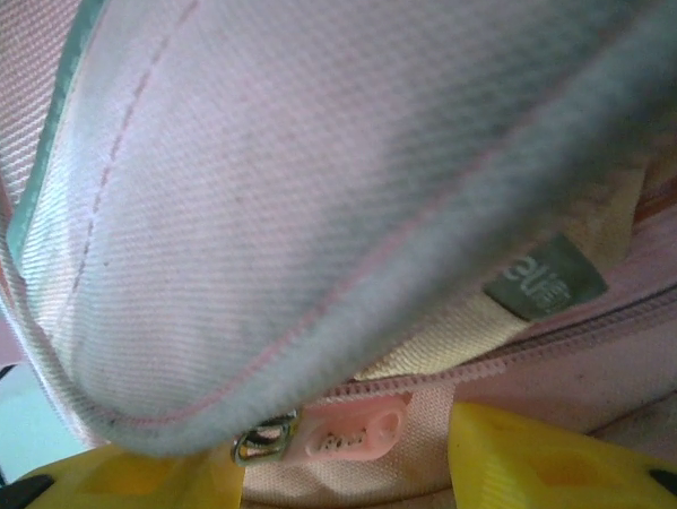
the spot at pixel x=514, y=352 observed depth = 3.2 in
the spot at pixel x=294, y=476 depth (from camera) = 3.8 in
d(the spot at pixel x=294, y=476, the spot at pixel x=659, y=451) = 3.0 in
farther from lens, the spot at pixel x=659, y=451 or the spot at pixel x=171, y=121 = the spot at pixel x=659, y=451
